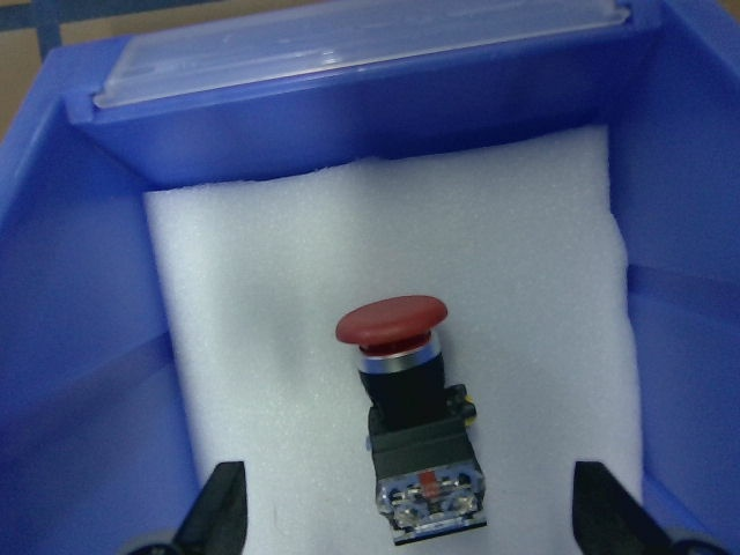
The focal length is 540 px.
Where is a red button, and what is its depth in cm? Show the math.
Location: (389, 326)
Opposite edges: (337, 338), (446, 313)
Span in pixels = √((446 - 337)² + (338 - 313)²) = 112 px
Actual span ≈ 3.6 cm
Distance = focal length × actual span / span in pixels = 540 × 3.6 / 112 = 17.4 cm
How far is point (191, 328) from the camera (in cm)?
20.3
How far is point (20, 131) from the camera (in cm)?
15.0
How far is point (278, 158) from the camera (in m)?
0.19
